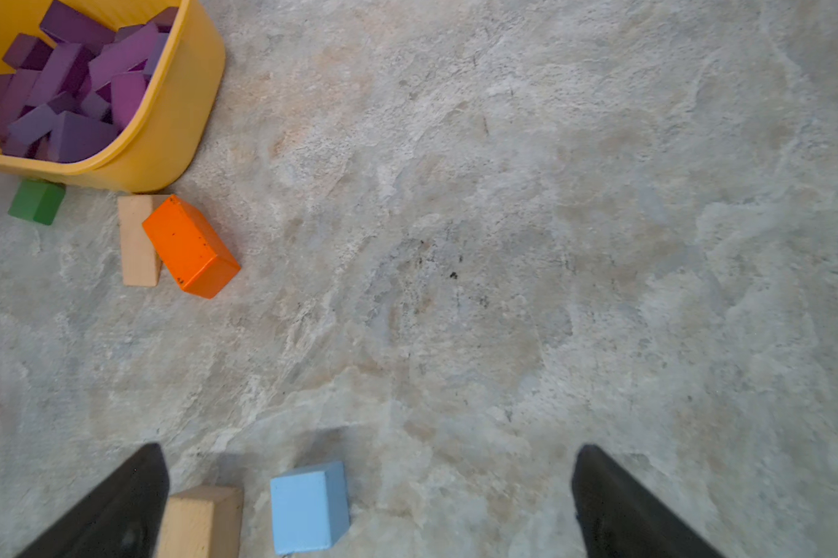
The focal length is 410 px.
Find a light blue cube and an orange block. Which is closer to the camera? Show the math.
Light blue cube: at (309, 493), depth ≈ 21.9 cm
Orange block: at (203, 266), depth ≈ 27.5 cm
Comparison: 21.9 < 27.5
Answer: light blue cube
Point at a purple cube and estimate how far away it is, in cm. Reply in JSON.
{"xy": [80, 137], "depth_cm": 32.1}
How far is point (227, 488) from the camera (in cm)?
25.4
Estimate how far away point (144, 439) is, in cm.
28.1
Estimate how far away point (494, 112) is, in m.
0.293
